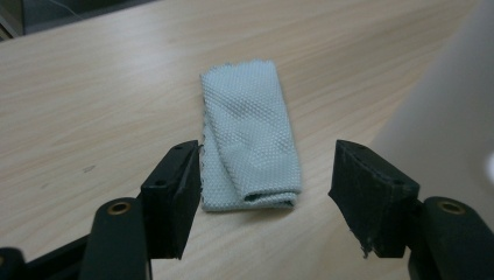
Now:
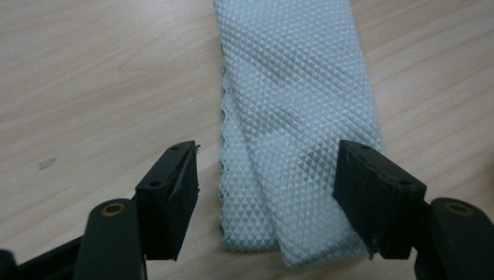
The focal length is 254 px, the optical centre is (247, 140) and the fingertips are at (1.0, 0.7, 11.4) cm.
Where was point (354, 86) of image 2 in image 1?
[279, 119]
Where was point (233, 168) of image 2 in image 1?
[210, 166]
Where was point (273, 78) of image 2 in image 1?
[234, 116]
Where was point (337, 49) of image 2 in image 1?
[269, 99]
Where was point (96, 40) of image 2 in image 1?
[122, 95]
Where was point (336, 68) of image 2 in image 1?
[268, 109]
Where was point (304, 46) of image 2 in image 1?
[251, 98]
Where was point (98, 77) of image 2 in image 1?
[124, 117]
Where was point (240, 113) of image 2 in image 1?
[215, 134]
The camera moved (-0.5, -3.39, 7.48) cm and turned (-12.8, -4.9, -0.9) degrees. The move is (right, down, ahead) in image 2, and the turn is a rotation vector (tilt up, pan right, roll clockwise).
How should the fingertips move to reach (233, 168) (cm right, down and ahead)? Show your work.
Same point in image 1: (210, 166)
Lens distortion: small
Without the rotation = (210, 166) rotated by (12.8, 4.9, 0.9) degrees = (232, 109)
Parallax in y = 109 - 168 = -59 px
Pixels from centre = 109 - 140 = -31 px
Depth = (focal length · move down - pixels from centre · move ahead) / parallax = (254 · (-3.39) - (-31) · 7.48) / (-59) = (-861.06 - (-231.88)) / (-59) = -629.18 / (-59) = 10.7 cm
Right of the camera = (x - centre x) · depth / focal length = (233 - 247) · 10.7 / 254 = -0.6 cm
Down from the camera = (y - centre y) · depth / focal length = (168 - 140) · 10.7 / 254 = 1.2 cm
Offset = (right, down, depth) - fingertips = (-0.6, 1.2, 10.7) - (1.0, 0.7, 11.4) = (-1.6, 0.5, -0.7) cm
Between the fingers? yes
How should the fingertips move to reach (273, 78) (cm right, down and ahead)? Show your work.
Same point in image 1: (234, 116)
Lens distortion: small
Without the rotation = (234, 116) rotated by (12.8, 4.9, 0.9) degrees = (257, 56)
Parallax in y = 56 - 78 = -22 px
Pixels from centre = 56 - 140 = -84 px
Depth = (focal length · move down - pixels from centre · move ahead) / parallax = (254 · (-3.39) - (-84) · 7.48) / (-22) = (-861.06 - (-628.32)) / (-22) = -232.74 / (-22) = 10.6 cm
Right of the camera = (x - centre x) · depth / focal length = (273 - 247) · 10.6 / 254 = 1.1 cm
Down from the camera = (y - centre y) · depth / focal length = (78 - 140) · 10.6 / 254 = -2.6 cm
Offset = (right, down, depth) - fingertips = (1.1, -2.6, 10.6) - (1.0, 0.7, 11.4) = (0.1, -3.3, -0.8) cm
Between the fingers? no
